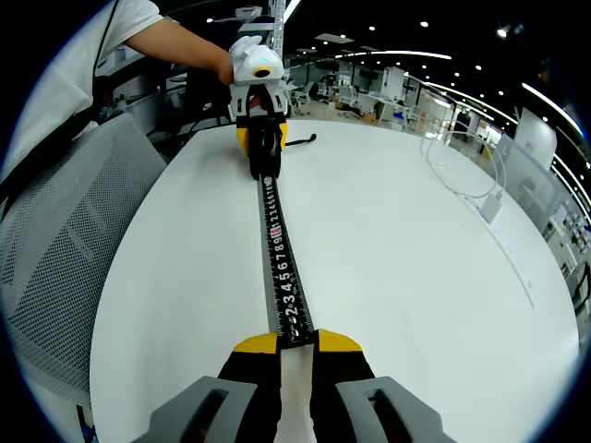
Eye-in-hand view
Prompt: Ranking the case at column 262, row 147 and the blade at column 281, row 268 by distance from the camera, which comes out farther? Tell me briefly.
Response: Probably the case.

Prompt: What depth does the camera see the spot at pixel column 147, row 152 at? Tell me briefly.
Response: Approximately 273 mm.

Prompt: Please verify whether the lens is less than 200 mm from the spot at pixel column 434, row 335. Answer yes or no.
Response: yes

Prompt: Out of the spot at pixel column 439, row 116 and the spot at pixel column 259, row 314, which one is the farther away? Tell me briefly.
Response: I'd go with the spot at pixel column 439, row 116.

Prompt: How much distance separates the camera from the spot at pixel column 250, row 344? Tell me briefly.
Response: 85 mm.

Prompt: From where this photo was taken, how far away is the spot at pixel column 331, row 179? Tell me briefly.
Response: 281 mm.

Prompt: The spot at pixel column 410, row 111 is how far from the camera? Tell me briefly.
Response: The depth is 3678 mm.

